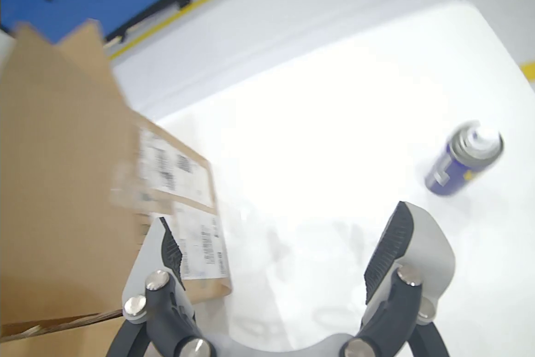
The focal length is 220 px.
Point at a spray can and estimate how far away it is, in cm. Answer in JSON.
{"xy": [460, 163], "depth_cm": 20.0}
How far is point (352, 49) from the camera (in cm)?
36.8
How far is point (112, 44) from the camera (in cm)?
207.7
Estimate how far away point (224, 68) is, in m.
1.410
